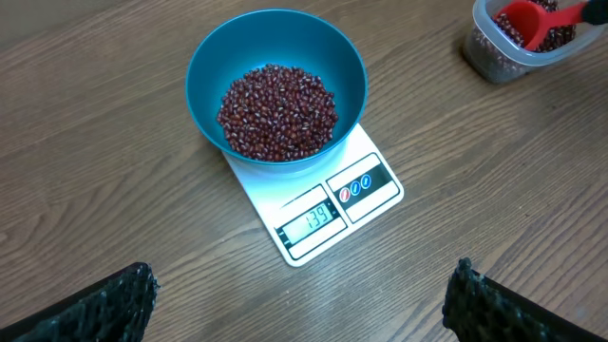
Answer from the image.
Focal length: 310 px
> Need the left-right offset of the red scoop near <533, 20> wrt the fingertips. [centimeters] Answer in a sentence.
The side offset from the fingertips to the red scoop near <533, 20> works out to 26.7cm right.
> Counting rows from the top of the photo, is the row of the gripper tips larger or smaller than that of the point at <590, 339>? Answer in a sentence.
The row number is smaller for the gripper tips.
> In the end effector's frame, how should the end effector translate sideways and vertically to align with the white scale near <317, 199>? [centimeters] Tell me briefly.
It's 1.3cm right and 10.2cm down in the gripper's frame.
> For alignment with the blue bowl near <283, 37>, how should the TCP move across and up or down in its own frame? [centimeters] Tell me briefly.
It's 2.4cm left and 5.6cm up.
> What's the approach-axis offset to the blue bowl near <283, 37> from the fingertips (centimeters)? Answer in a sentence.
The forward offset of the blue bowl near <283, 37> from the gripper's fingertips along the tool axis is 29.4cm.
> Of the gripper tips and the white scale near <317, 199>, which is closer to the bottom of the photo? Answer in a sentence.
The gripper tips are closer to the bottom edge than the white scale near <317, 199>.
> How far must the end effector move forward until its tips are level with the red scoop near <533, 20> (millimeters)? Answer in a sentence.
The along-axis distance from the fingertips to the red scoop near <533, 20> works out to 331mm.
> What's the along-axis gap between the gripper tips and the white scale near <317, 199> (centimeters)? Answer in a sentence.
Ignoring sideways offset, the white scale near <317, 199> is ahead of the fingertips along the approach axis by 21.6cm.
